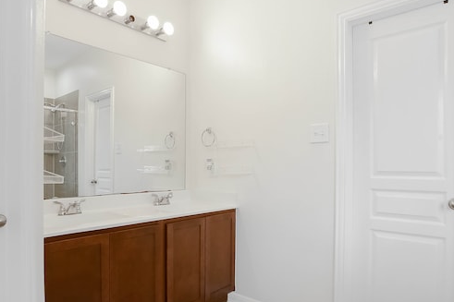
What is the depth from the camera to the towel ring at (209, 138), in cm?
278.5
